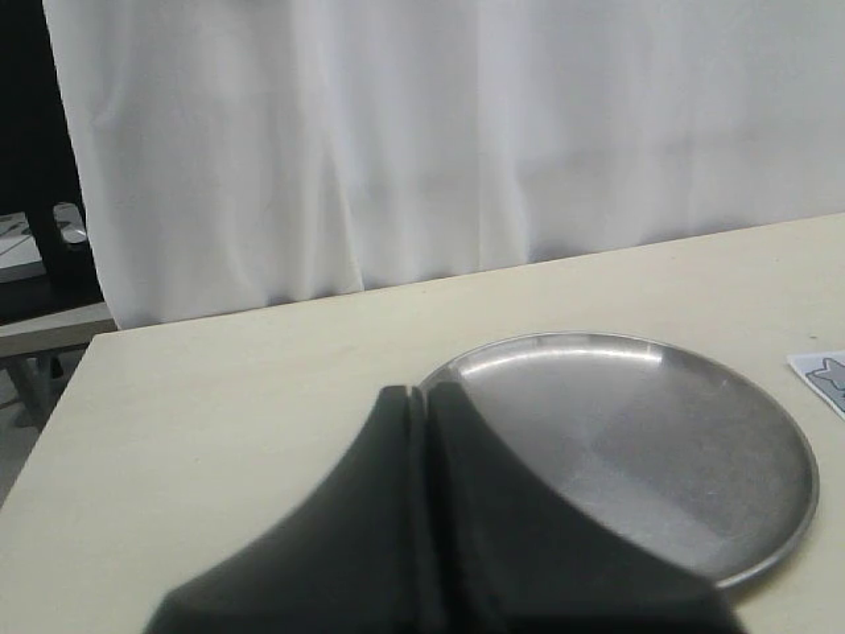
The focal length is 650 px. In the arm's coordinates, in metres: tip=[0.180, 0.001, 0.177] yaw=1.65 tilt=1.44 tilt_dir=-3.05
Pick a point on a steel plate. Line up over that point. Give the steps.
Steel plate: pixel (634, 437)
Spot straight below the gripper: below the image
Offset right in the image ≈ 0.127 m
Offset up in the image ≈ 0.241 m
Image right, in the arm's axes = (cos(yaw), sin(yaw)) = (cos(1.65), sin(1.65)) = (-0.079, 0.997)
Image up, in the arm's axes = (-sin(yaw), cos(yaw)) = (-0.997, -0.079)
Move = offset right · image right + offset up · image up = 0.127 · (-0.079, 0.997) + 0.241 · (-0.997, -0.079) = (-0.250, 0.108) m
Target = tip + move = (0.180, 0.001) + (-0.250, 0.108) = (-0.070, 0.109) m
Distance to move = √((-0.250)² + 0.108²) = 0.272 m
Already lined up (within 0.02 m)? 0.272 ≥ 0.02, so no
